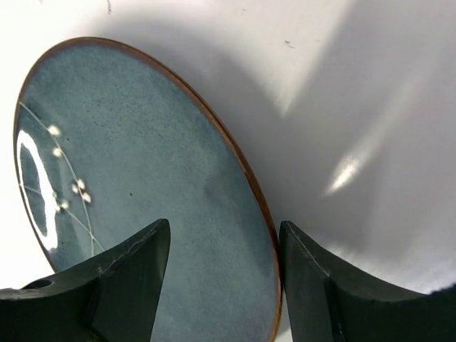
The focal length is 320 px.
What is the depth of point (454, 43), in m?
0.10
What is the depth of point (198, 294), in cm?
18.9
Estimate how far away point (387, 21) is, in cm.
10.8
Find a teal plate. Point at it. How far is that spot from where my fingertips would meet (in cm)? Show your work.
Where the fingertips would meet: at (223, 228), depth ≈ 14.9 cm
Teal plate: at (122, 150), depth ≈ 18.8 cm
Forward = object depth − fingertip depth = 18.8 − 14.9 = 3.9 cm
Right of the fingertips ≈ -6.1 cm
Down from the fingertips ≈ -4.1 cm
Total distance = √(forward² + right² + down²) = √(3.9² + (-6.1)² + (-4.1)²) = 8.3 cm
